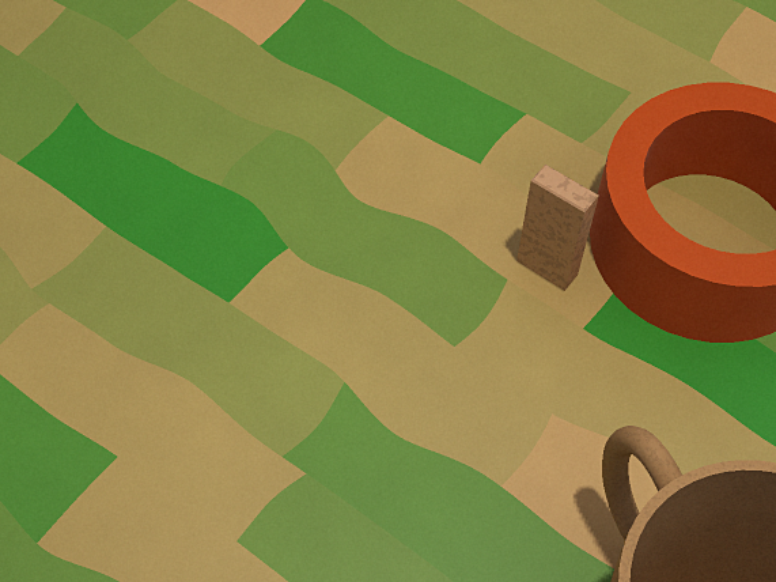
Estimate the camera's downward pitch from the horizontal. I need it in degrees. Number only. 59
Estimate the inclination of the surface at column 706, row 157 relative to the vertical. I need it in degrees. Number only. 0
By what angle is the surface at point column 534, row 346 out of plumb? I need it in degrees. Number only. 90
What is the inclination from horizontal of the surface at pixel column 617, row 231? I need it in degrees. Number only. 90
